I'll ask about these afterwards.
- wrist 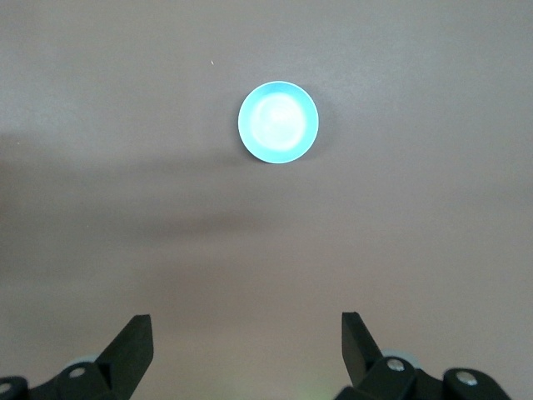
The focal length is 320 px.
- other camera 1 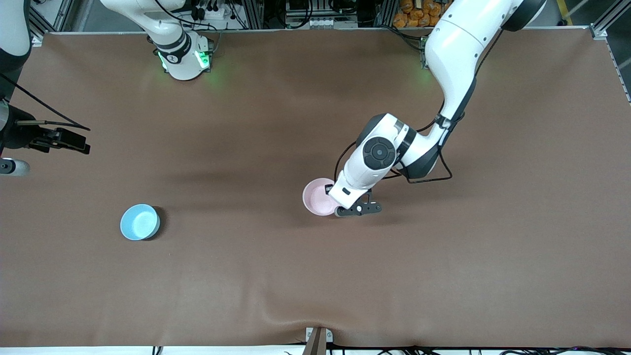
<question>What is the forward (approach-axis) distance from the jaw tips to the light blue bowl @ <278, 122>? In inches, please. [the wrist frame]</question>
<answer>Approx. 15 inches</answer>
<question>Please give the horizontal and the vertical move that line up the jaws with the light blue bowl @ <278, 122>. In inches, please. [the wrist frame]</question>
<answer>1 inch right and 6 inches up</answer>
